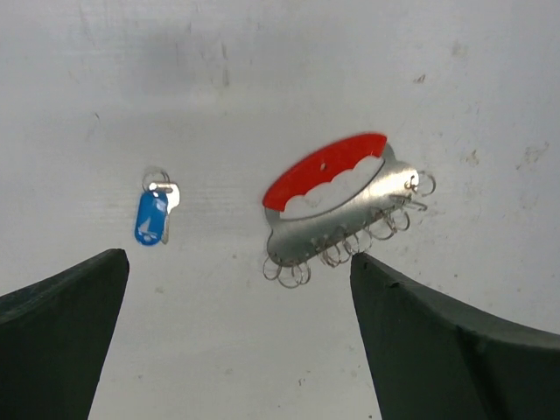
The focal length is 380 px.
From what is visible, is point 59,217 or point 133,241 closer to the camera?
point 59,217

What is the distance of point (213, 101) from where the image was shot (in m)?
0.280

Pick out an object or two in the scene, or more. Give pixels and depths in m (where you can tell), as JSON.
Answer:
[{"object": "blue key", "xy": [155, 213], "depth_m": 0.296}, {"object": "keyring", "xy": [337, 206]}]

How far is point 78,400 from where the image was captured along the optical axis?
0.103 m

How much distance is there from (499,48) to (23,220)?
40.8 cm

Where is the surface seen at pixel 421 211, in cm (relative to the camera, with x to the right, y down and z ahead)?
(13.3, 0.1, 36.9)

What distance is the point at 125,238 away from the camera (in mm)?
299

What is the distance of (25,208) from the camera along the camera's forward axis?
269 millimetres

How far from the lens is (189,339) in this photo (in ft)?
1.154

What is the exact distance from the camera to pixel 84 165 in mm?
270

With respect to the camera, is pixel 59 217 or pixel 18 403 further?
pixel 59 217

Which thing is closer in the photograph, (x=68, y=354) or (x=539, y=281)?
(x=68, y=354)

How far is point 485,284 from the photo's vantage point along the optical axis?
42.9 centimetres

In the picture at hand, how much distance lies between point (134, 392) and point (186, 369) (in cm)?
5.5

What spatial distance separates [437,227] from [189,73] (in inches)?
10.68

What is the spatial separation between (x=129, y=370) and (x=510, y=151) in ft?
1.364

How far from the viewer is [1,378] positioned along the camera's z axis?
0.232 ft

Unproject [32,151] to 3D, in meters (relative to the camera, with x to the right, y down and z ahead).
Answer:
(-0.177, -0.042, 0.257)
